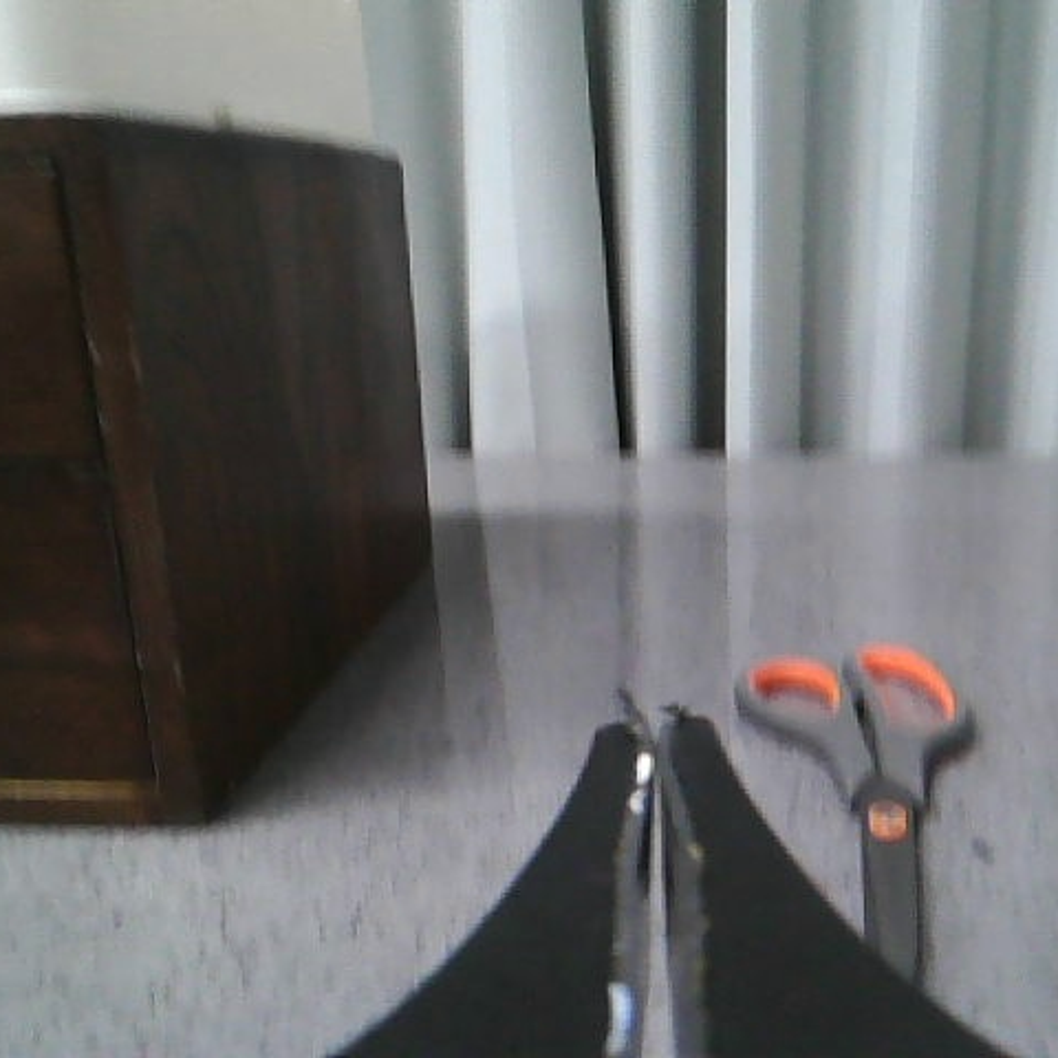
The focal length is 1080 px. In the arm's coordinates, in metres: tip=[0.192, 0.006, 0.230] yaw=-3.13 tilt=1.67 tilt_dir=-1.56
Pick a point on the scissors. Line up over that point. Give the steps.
Scissors: pixel (880, 717)
Where the gripper would land: below the image
Offset right in the image ≈ 0.072 m
Offset up in the image ≈ 0.226 m
Image right, in the arm's axes = (cos(yaw), sin(yaw)) = (cos(-3.13), sin(-3.13)) = (-1.000, -0.012)
Image up, in the arm's axes = (-sin(yaw), cos(yaw)) = (0.012, -1.000)
Move = offset right · image right + offset up · image up = 0.072 · (-1.000, -0.012) + 0.226 · (0.012, -1.000) = (-0.069, -0.227) m
Goal = tip + move = (0.192, 0.006) + (-0.069, -0.227) = (0.123, -0.221) m
Distance to move = √((-0.069)² + (-0.227)²) = 0.237 m
Lined up to begin with (within 0.02 m)? 0.237 ≥ 0.02, so no
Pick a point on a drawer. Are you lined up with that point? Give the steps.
Drawer: pixel (14, 364)
Where the gripper would land: below the image
Offset right in the image ≈ -0.162 m
Offset up in the image ≈ 0.177 m
Image right, in the arm's axes = (cos(yaw), sin(yaw)) = (cos(-3.13), sin(-3.13)) = (-1.000, -0.012)
Image up, in the arm's axes = (-sin(yaw), cos(yaw)) = (0.012, -1.000)
Move = offset right · image right + offset up · image up = -0.162 · (-1.000, -0.012) + 0.177 · (0.012, -1.000) = (0.164, -0.175) m
Goal = tip + move = (0.192, 0.006) + (0.164, -0.175) = (0.356, -0.169) m
Distance to move = √(0.164² + (-0.175)²) = 0.240 m
Lined up (within 0.02 m)? 0.240 ≥ 0.02, so no
